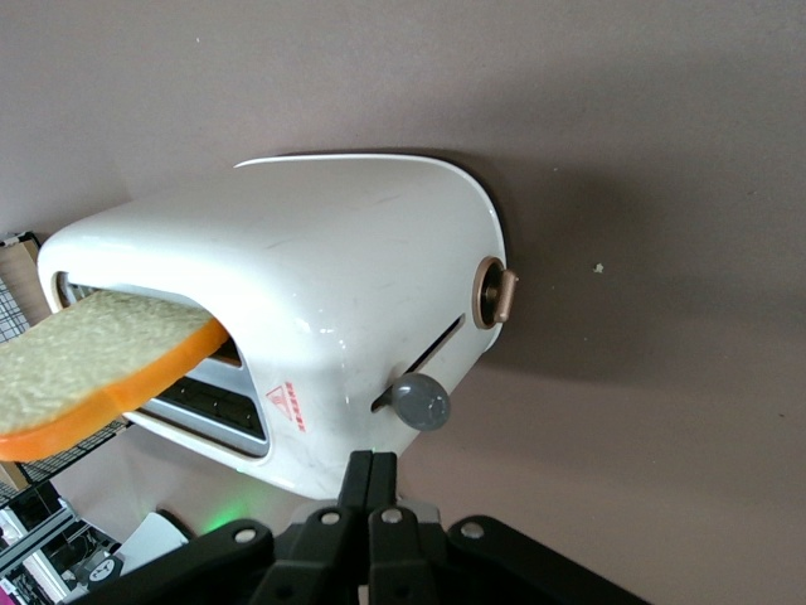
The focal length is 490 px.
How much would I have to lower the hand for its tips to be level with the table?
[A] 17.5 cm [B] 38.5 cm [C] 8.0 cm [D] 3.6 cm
A
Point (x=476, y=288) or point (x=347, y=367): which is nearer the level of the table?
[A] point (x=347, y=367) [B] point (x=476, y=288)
B
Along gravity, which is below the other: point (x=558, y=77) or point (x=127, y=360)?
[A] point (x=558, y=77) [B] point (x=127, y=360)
A
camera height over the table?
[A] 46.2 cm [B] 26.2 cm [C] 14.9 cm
B
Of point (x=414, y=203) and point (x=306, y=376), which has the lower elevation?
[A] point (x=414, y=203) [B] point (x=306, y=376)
A
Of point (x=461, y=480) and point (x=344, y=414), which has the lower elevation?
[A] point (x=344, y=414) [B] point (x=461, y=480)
B
